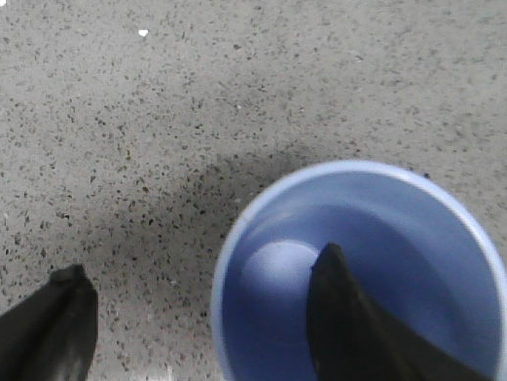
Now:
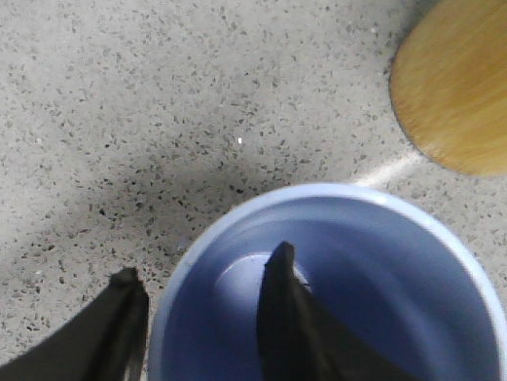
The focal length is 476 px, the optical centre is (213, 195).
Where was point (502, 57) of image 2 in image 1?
out of view
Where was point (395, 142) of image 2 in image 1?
out of view
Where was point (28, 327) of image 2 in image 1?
[499, 204]
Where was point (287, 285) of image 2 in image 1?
on the gripper
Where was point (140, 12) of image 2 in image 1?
out of view
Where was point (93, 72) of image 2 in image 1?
out of view
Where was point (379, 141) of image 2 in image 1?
out of view
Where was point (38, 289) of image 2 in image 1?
out of view
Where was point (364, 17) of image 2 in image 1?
out of view
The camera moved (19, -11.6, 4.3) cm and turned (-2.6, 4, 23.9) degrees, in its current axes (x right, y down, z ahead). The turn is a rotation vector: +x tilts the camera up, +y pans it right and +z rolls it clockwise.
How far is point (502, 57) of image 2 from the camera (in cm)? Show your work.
Same point in image 1: out of view, so can't triangulate
Depth by eye ~ 14.5 cm
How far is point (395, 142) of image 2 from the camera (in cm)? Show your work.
Same point in image 1: out of view, so can't triangulate
Depth by eye ~ 21.5 cm
